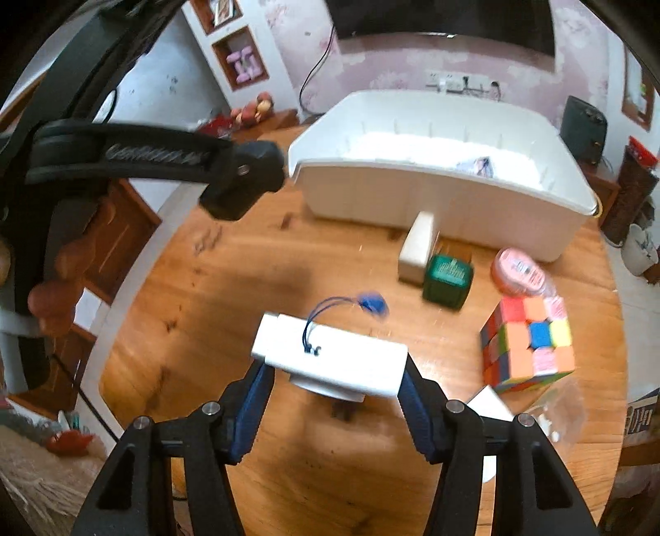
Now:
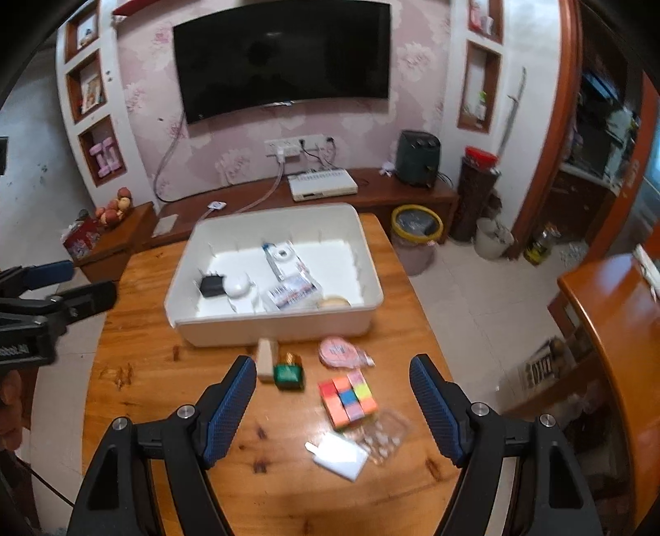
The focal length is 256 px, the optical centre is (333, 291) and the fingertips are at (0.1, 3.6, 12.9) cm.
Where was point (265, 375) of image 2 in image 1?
[413, 264]
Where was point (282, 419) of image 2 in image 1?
[412, 343]
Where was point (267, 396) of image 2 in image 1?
[402, 302]
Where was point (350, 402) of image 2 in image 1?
[540, 343]
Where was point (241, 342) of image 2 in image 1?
[385, 221]
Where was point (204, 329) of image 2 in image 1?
[338, 181]
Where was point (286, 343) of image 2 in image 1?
[449, 238]
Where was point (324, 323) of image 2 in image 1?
[514, 220]
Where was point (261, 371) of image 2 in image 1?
[409, 255]
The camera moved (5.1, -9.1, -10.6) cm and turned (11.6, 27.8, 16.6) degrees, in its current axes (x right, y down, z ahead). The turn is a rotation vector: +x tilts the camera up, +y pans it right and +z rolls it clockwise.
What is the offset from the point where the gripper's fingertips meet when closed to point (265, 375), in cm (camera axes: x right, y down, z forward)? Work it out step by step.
Same point in image 1: (413, 264)
Lens distortion: too large to triangulate
Estimated depth ≈ 30.6 cm
Right of the camera ≈ -8.7 cm
Down from the camera ≈ 10.8 cm
Offset = (right, down, depth) - fingertips = (-8.7, 10.8, 30.6) - (0.1, 3.6, 12.9) = (-8.8, 7.2, 17.7) cm
Between the fingers? no
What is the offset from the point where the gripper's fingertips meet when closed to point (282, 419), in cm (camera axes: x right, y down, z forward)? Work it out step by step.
Same point in image 1: (412, 343)
Lens distortion: too large to triangulate
Estimated depth ≈ 29.7 cm
Right of the camera ≈ -6.7 cm
Down from the camera ≈ 16.6 cm
Offset = (right, down, depth) - fingertips = (-6.7, 16.6, 29.7) - (0.1, 3.6, 12.9) = (-6.8, 13.0, 16.8) cm
Between the fingers? no
